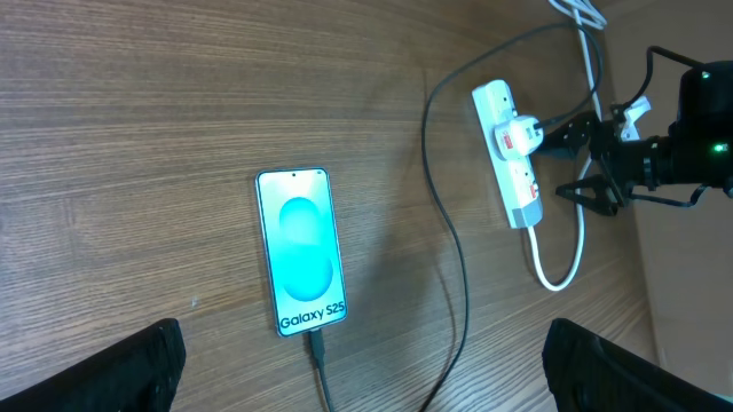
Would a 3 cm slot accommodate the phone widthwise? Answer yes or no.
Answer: no
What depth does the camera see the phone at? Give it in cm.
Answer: 33.5 cm
